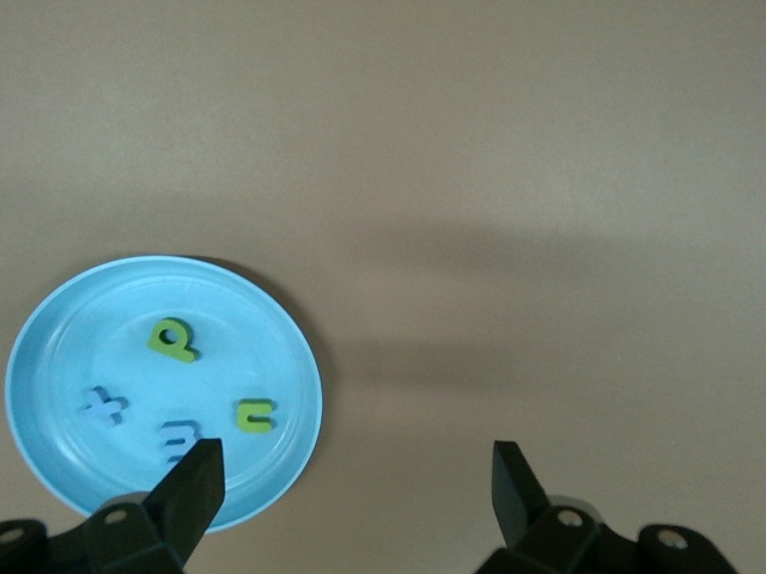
Does the blue plate at pixel (113, 395) lie on the left-hand or right-hand side of the gripper?
left

How far in front of the end effector tip, along its axis, is the blue plate at pixel (113, 395) in centimetres?
15.4 cm

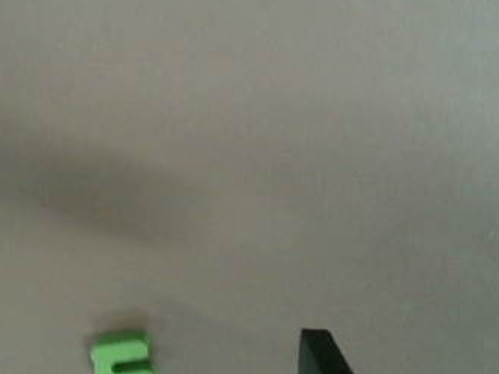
How far in front of the end effector tip, along its axis, is the small green letter at pixel (120, 353) in centimetres?
7.0 cm

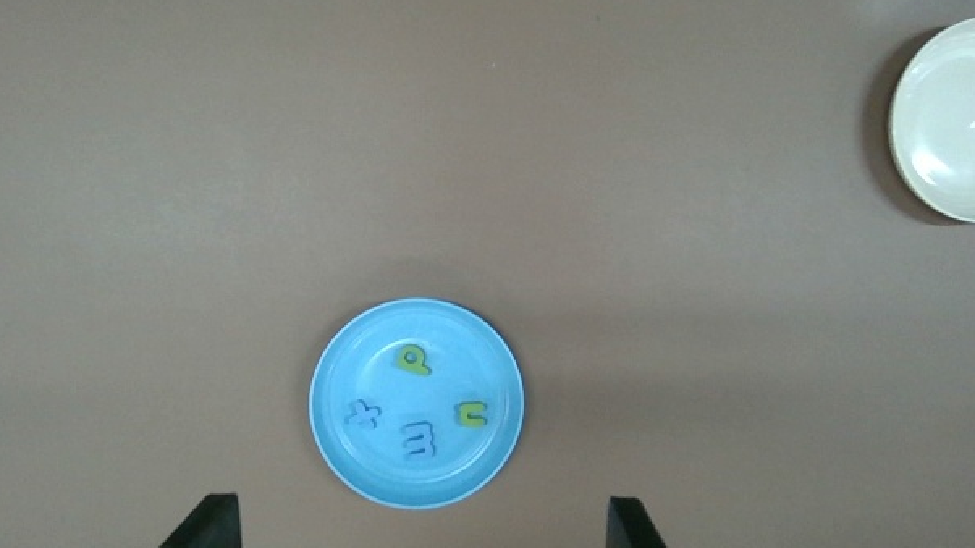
How far in front of the end effector tip, along its axis, is the blue plate at pixel (416, 390) in centimetres?
43.7 cm

